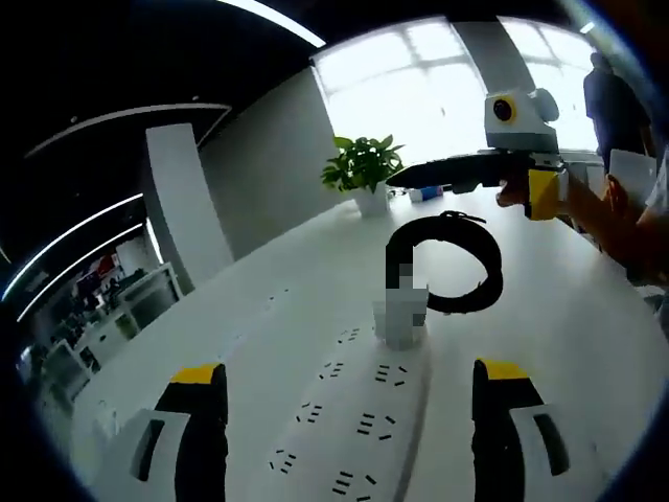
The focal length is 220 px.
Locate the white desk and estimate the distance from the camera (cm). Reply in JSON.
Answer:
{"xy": [261, 303], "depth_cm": 42.4}

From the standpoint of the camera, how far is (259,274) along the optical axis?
2.049 feet

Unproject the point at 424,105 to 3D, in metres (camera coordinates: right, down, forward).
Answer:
(0.802, -1.570, 1.672)

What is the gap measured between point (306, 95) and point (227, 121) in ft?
4.33

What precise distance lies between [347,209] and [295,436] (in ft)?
4.19

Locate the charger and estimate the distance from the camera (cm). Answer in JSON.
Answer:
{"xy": [400, 314], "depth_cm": 16.3}

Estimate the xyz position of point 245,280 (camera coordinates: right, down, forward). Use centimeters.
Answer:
(-29.9, 5.3, 61.9)

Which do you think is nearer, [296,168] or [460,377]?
[460,377]

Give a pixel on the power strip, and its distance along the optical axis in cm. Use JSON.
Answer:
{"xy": [361, 413], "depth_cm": 12.4}

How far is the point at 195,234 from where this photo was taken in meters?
2.23

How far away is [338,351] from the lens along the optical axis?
196 mm

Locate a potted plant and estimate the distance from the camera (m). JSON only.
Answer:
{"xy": [366, 167], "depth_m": 0.817}

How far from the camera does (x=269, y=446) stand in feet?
0.44

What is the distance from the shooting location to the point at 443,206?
0.70 meters

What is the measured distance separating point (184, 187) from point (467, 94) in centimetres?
331.6

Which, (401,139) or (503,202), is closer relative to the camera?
(503,202)

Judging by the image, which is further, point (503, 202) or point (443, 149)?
point (443, 149)

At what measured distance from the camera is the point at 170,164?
6.064ft

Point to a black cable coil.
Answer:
(455, 261)

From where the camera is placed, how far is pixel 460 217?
0.12m

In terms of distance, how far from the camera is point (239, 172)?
2.65 metres
